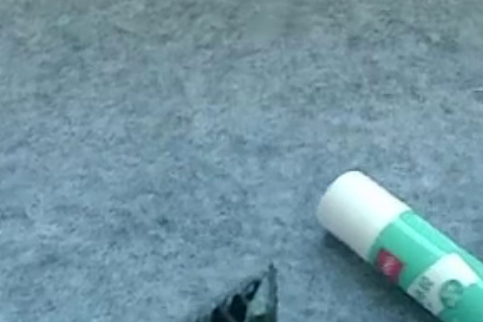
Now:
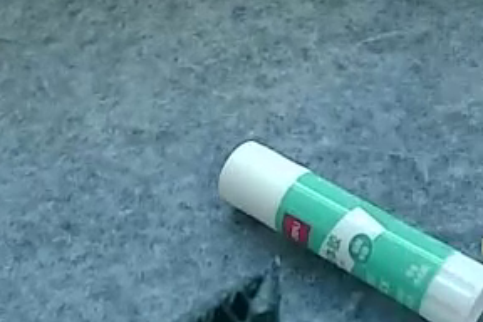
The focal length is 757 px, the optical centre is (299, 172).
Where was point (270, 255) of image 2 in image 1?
[357, 285]
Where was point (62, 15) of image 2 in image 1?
[183, 17]
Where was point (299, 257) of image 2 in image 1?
[384, 291]
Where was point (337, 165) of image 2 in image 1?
[432, 206]
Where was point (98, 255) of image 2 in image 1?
[189, 255]
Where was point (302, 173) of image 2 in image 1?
[404, 210]
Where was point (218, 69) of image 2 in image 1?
[327, 93]
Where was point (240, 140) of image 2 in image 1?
[343, 166]
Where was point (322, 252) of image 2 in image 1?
[411, 291]
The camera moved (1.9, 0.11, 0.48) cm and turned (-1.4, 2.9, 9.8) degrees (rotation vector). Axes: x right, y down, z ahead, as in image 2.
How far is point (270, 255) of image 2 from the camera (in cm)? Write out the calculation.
Same point in image 1: (357, 285)
Lens distortion: small
Without the rotation = (357, 285) rotated by (1.4, -2.9, -9.8) degrees = (335, 258)
Parallax in x = 335 - 270 = 65 px
Pixels from centre = 335 - 299 = 36 px
Depth = (focal length * move right - pixels from centre * move ahead) / parallax = (757 * 1.9 - 36 * 0.48) / 65 = (1438.3 - 17.28) / 65 = 1421.02 / 65 = 21.9 cm
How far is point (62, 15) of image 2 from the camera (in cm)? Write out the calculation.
Same point in image 1: (183, 17)
Lens distortion: small
Without the rotation = (183, 17) rotated by (1.4, -2.9, -9.8) degrees = (116, 22)
Parallax in x = 116 - 62 = 54 px
Pixels from centre = 116 - 299 = -183 px
Depth = (focal length * move right - pixels from centre * move ahead) / parallax = (757 * 1.9 - (-183) * 0.48) / 54 = (1438.3 - (-87.84)) / 54 = 1526.14 / 54 = 28.3 cm
